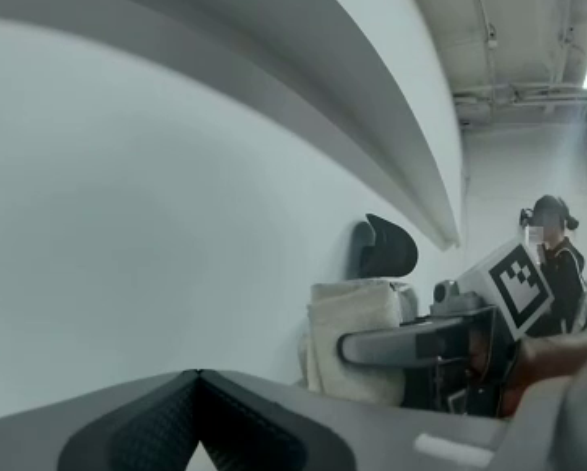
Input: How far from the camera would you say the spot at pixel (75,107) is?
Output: It's about 18.9 centimetres away.
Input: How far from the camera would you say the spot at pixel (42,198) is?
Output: It's about 16.9 centimetres away.
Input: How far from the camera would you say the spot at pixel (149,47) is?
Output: It's about 25.4 centimetres away.
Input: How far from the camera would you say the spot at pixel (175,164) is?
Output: It's about 30.2 centimetres away.
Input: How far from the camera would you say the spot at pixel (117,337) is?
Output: It's about 24.3 centimetres away.
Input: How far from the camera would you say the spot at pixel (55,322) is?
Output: It's about 18.0 centimetres away.
